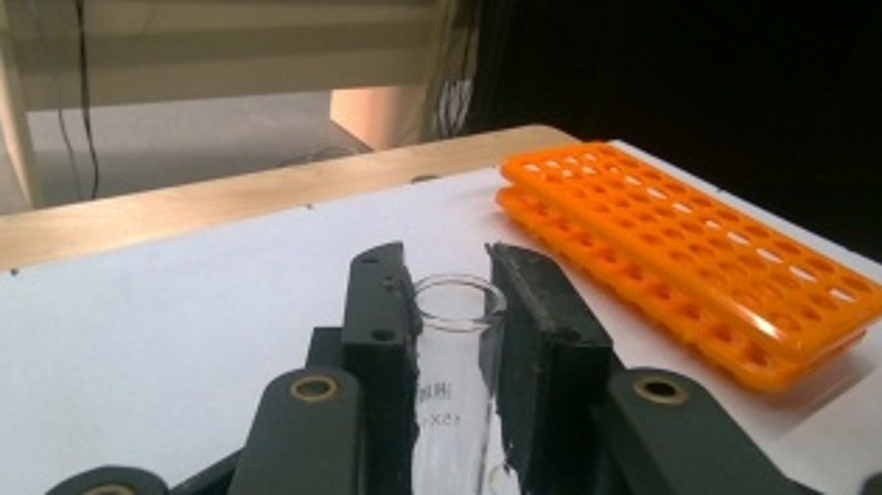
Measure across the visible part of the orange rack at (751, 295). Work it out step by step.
Real size: about 23.9 cm
Edges: (503, 171), (842, 350)
Apparent size = sqrt((842 - 503)^2 + (350 - 171)^2) = 383 px
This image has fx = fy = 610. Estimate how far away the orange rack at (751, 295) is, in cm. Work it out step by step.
Distance from the camera = focal length * real size / apparent size = 610 * 23.9 / 383 = 38.1 cm
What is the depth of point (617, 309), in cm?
40.4
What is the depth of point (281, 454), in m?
0.06
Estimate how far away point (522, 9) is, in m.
1.42
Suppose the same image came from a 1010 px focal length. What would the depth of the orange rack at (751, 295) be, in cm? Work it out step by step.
Distance from the camera = focal length * real size / apparent size = 1010 * 23.9 / 383 = 63.0 cm
